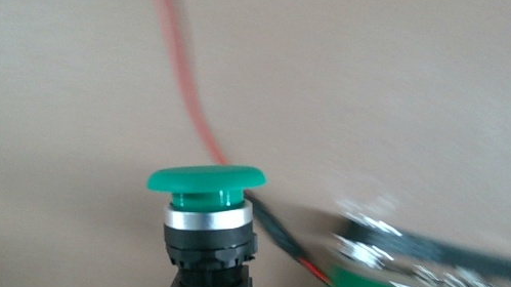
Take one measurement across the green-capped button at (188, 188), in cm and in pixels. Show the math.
Physical span: about 2.7 cm
Edge pixels: (153, 190), (250, 187)
Span in pixels = sqrt((250 - 153)^2 + (190 - 187)^2) = 97 px
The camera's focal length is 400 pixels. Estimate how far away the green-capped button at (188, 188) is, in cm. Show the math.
Depth = focal length * physical span / span in pixels = 400 * 2.7 / 97 = 11.1 cm
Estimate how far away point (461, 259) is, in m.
0.205
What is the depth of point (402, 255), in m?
0.198
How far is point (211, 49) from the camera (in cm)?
26.7
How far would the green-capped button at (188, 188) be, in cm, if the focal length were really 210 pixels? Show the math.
Depth = focal length * physical span / span in pixels = 210 * 2.7 / 97 = 5.8 cm
